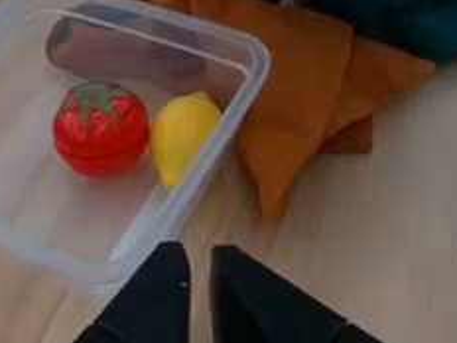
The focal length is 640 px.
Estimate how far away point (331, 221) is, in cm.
34.6
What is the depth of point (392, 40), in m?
0.393
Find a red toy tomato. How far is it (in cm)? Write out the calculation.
Position in the image: (103, 119)
Endpoints: (54, 129), (148, 129)
Span in the image = 148 - 54 = 94 px
Actual span ~ 5.1 cm
Depth = focal length * actual span / span in the image = 640 * 5.1 / 94 = 34.7 cm
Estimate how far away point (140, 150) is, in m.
0.353
